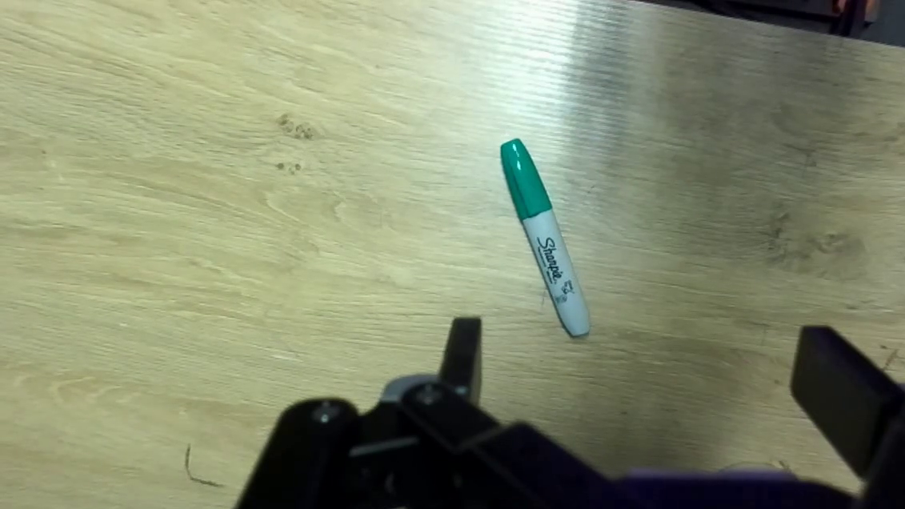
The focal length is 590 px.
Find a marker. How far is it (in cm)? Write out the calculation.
Location: (528, 190)
Edges: (509, 142), (581, 335)
Size in the image = sqrt((581 - 509)^2 + (335 - 142)^2) = 206 px
Physical size: about 13.9 cm
Depth = focal length * physical size / size in the image = 590 * 13.9 / 206 = 39.8 cm
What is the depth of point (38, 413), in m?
0.446
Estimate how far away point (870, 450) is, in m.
0.125
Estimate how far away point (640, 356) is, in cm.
41.7
